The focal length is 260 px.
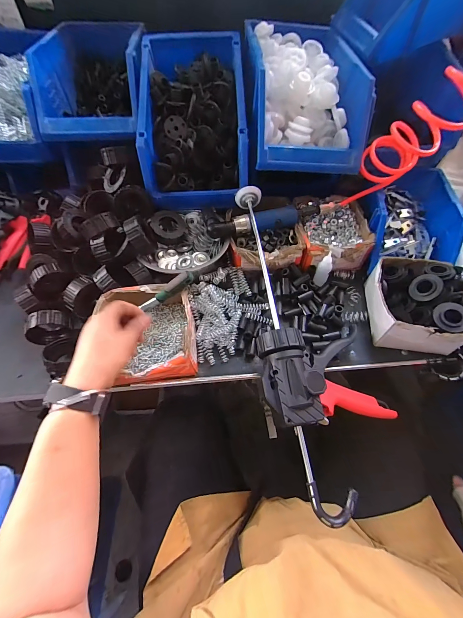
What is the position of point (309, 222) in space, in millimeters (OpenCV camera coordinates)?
(163, -179, 544)

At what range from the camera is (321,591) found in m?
0.221

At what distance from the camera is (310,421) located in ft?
1.074

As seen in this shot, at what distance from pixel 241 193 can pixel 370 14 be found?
416 mm

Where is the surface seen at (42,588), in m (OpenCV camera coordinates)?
(-0.164, 0.242, 0.226)

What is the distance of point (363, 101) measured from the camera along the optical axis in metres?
0.457

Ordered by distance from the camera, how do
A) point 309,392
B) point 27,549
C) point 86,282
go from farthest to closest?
point 86,282, point 309,392, point 27,549

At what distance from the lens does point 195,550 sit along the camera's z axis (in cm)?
37.8

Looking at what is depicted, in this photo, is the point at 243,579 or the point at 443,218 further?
the point at 443,218

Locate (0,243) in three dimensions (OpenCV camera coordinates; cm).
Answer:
(-47.3, -13.3, 53.5)

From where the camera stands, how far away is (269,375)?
34.7cm

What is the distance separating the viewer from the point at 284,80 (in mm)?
468

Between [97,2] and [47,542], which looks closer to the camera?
[47,542]

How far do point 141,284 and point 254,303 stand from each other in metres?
0.203

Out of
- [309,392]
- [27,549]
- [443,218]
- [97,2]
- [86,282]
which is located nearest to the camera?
[27,549]

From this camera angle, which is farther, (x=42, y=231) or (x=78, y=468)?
(x=42, y=231)

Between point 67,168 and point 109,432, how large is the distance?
0.740 meters

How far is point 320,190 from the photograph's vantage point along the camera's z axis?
1.903 ft

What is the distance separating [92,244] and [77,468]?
1.140ft

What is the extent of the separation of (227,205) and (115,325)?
1.112 feet

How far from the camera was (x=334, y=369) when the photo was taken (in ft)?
1.461

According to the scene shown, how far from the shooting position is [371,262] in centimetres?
49.7

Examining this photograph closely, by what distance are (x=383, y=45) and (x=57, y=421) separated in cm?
78.4
